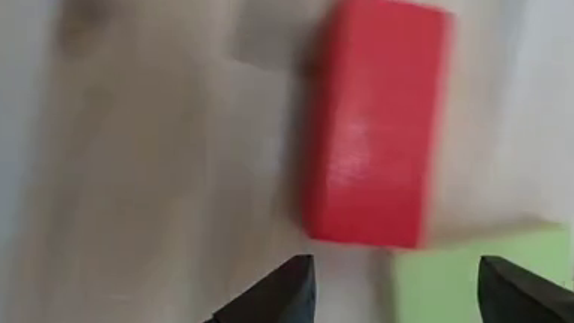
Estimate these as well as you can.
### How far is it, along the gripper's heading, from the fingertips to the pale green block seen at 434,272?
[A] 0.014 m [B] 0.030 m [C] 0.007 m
B

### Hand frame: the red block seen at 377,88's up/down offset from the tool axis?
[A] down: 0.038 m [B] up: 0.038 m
B

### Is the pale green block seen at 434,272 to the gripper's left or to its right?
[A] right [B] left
A

